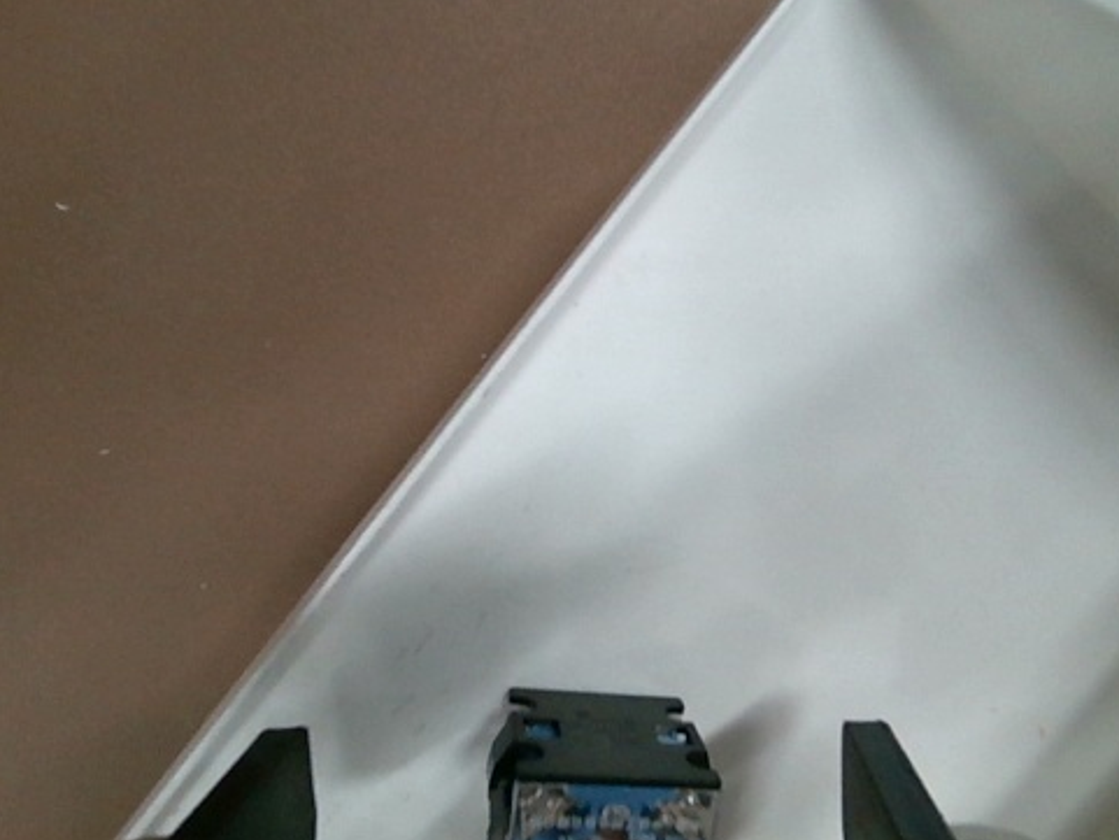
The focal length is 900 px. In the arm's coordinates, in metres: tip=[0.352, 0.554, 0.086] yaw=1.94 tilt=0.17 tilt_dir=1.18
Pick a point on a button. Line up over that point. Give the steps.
Button: pixel (599, 829)
Spot straight below the gripper: (576, 738)
Gap right in the picture: about 0.001 m
Gap up in the picture: about 0.001 m
Picture right, in the arm's axes = (cos(yaw), sin(yaw)) = (cos(1.94), sin(1.94)) = (-0.361, 0.933)
Picture up, in the arm's axes = (-sin(yaw), cos(yaw)) = (-0.933, -0.361)
Move = gap right * picture right + gap up * picture up = 0.001 * (-0.361, 0.933) + 0.001 * (-0.933, -0.361) = (-0.001, 0.001) m
Target = tip + move = (0.352, 0.554) + (-0.001, 0.001) = (0.351, 0.555) m
Distance to move = sqrt((-0.001)^2 + 0.001^2) = 0.001 m
Lined up before moving (within 0.02 m)? 0.001 < 0.02, so yes
